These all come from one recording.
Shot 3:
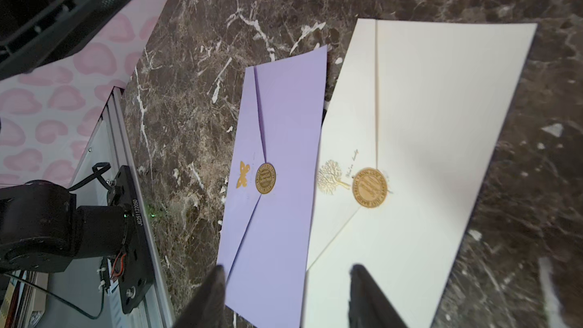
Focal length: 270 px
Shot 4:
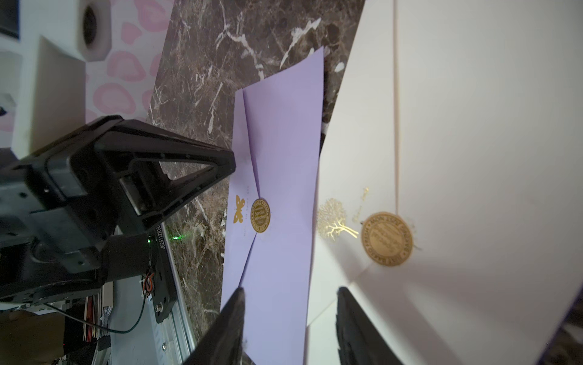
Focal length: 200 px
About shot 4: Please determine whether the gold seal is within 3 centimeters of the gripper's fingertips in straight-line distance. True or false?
False
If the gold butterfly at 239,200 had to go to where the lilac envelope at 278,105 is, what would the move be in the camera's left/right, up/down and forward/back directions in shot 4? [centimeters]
right 4, up 7, back 3
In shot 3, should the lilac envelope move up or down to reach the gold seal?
up
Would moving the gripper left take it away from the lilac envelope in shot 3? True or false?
False
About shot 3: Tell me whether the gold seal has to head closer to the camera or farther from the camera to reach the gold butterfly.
farther
